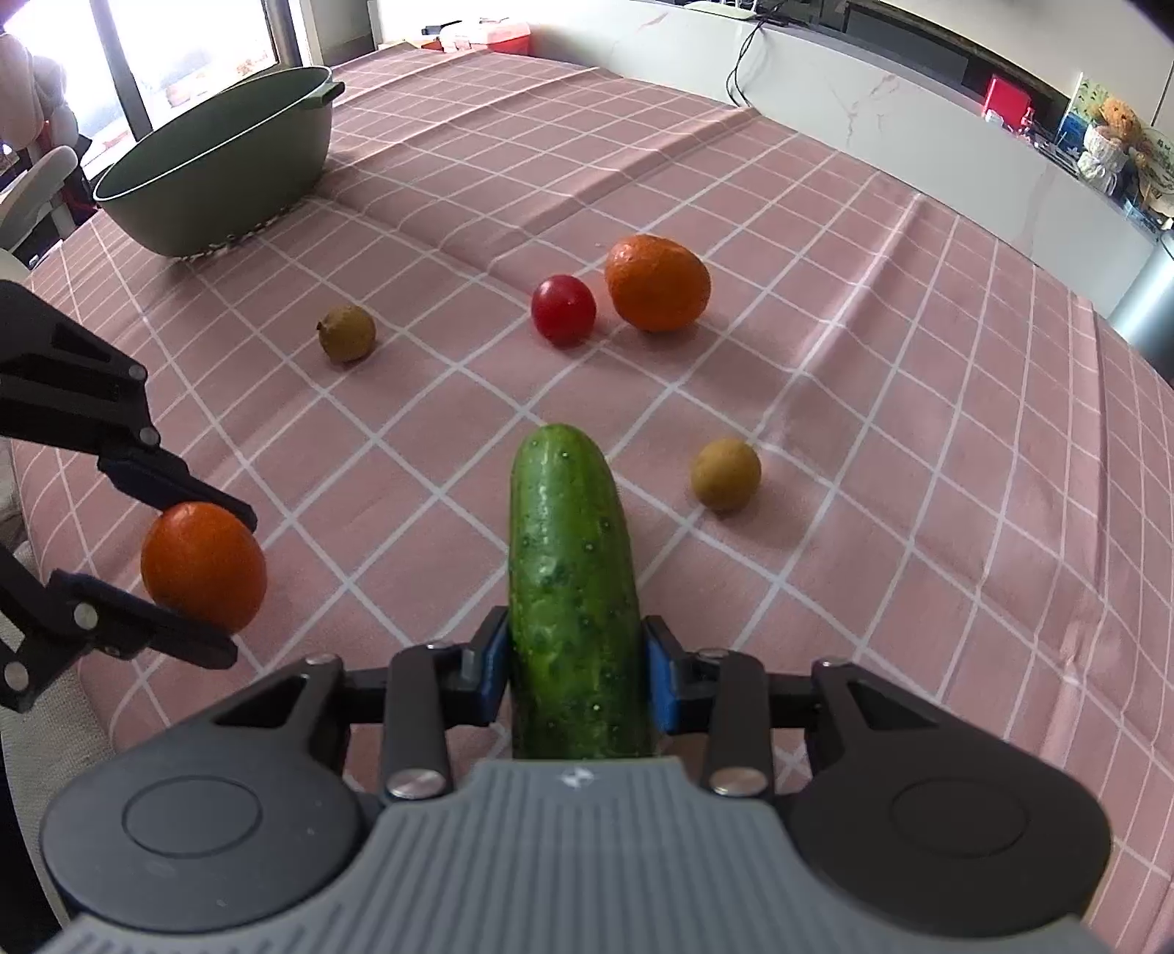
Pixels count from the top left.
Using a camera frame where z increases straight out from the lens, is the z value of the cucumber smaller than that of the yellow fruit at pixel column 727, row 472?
yes
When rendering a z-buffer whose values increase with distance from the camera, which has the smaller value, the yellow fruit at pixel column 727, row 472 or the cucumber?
the cucumber
